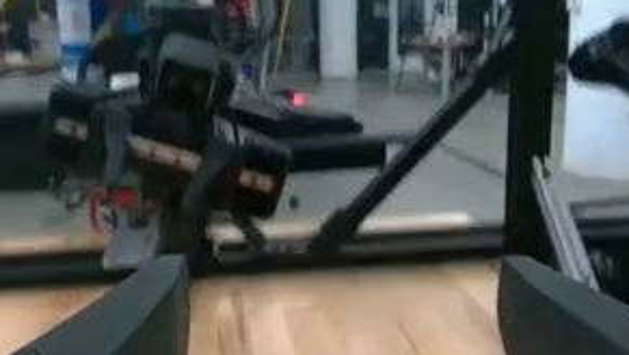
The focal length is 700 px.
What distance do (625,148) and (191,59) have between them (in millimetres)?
3470

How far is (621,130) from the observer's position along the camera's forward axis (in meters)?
3.556

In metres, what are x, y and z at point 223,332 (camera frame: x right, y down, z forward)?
(-0.081, 0.137, 0.621)

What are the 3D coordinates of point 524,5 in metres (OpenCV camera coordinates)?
(0.211, -0.174, 0.712)

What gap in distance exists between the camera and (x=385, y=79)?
4.671 metres

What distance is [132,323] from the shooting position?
0.079m

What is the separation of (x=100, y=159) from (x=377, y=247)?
0.348m

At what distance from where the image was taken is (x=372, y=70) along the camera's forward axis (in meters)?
4.652

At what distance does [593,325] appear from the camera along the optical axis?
0.266 feet

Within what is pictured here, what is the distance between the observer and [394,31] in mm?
4597

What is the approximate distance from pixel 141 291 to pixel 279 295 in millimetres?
621

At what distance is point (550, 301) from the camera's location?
9.0 cm

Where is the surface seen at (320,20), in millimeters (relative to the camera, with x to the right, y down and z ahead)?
(39, -1027, 4575)

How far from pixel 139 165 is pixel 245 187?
0.268 ft

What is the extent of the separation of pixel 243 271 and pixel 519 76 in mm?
351

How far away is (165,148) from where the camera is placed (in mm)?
515

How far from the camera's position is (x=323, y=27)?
4574mm
